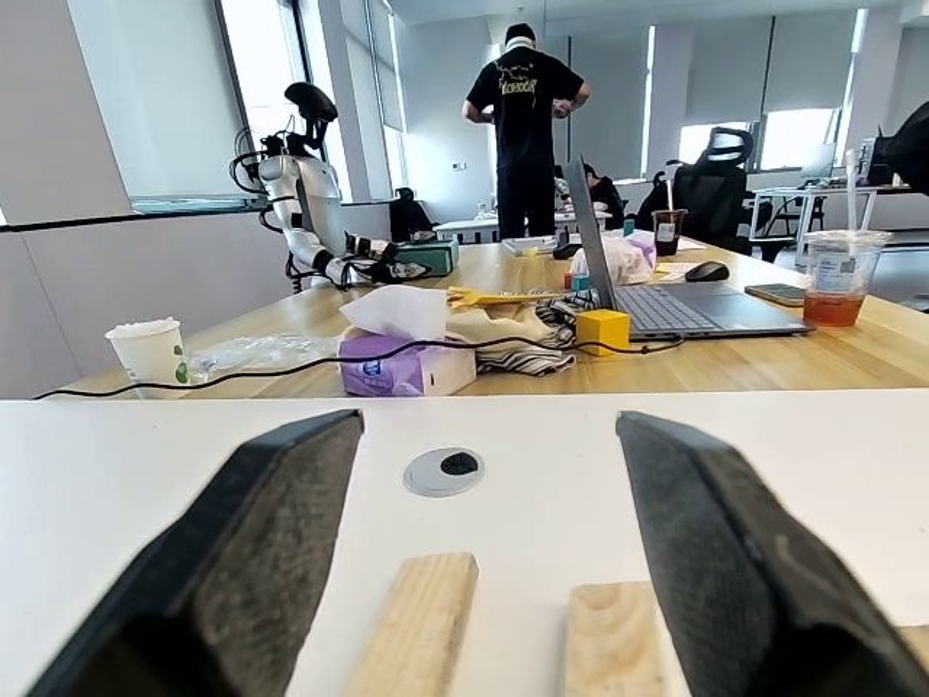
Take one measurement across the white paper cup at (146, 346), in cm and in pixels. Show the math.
True size: about 7.2 cm
Edge pixels: (143, 323), (151, 381)
Size in pixels = sqrt((151 - 143)^2 + (381 - 323)^2) = 59 px
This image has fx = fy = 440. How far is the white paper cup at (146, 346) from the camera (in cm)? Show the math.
Depth = focal length * true size / size in pixels = 440 * 7.2 / 59 = 53.7 cm
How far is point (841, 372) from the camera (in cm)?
42.8
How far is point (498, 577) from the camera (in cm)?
21.8
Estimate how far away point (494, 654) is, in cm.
18.2
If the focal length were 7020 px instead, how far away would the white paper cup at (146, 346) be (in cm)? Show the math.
Depth = focal length * true size / size in pixels = 7020 * 7.2 / 59 = 856.7 cm
